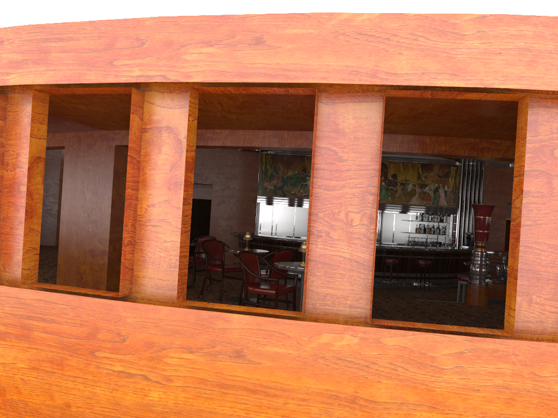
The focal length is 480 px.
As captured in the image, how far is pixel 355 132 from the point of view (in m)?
3.14

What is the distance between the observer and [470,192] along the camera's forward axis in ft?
48.6

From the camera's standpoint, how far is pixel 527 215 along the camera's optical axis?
9.92 ft

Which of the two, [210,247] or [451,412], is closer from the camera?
[451,412]

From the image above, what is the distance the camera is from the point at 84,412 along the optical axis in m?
3.29

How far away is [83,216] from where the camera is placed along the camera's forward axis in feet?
22.2

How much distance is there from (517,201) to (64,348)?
3.14m

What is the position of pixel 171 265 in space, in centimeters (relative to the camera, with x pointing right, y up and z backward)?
(-75, -35, -338)

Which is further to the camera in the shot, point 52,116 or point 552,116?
point 52,116

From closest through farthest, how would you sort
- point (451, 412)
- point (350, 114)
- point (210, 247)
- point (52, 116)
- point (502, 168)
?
point (451, 412) → point (350, 114) → point (52, 116) → point (210, 247) → point (502, 168)

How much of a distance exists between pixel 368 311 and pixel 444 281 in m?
10.5

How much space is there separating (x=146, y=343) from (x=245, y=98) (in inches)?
87.7

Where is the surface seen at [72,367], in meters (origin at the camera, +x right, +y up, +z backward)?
(-1.42, -1.04, -3.32)

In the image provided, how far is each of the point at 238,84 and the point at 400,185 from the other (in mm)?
12431

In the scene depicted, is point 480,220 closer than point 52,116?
No

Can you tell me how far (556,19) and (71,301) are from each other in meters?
3.54

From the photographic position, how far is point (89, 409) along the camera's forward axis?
328 centimetres

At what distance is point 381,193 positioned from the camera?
49.4 feet

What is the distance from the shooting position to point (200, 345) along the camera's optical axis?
3093 mm

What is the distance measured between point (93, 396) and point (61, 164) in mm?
11527

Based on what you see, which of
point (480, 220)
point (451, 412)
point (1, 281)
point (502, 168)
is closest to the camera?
point (451, 412)

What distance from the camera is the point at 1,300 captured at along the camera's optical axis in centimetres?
352

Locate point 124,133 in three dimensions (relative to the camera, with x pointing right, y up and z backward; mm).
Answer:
(-2069, 1101, -6472)
